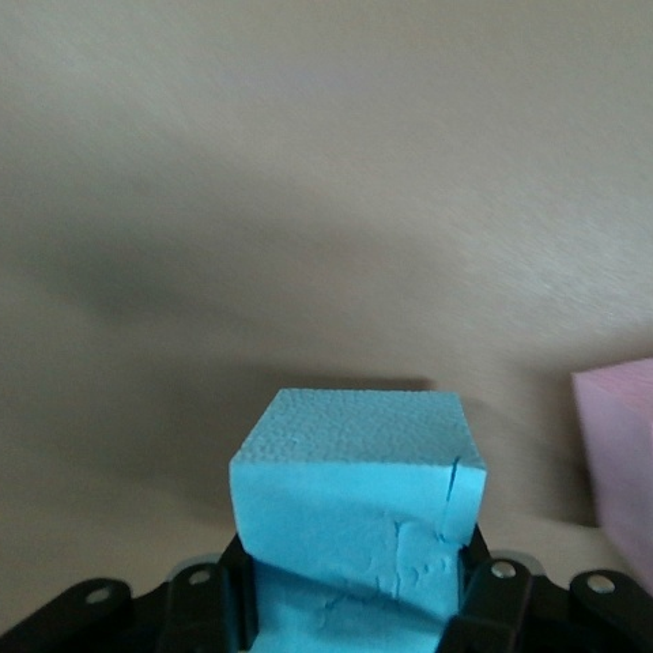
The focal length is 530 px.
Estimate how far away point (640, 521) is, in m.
0.162
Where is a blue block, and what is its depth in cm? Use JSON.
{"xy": [357, 483], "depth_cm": 12.1}
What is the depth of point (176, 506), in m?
0.197
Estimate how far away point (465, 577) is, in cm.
12.1
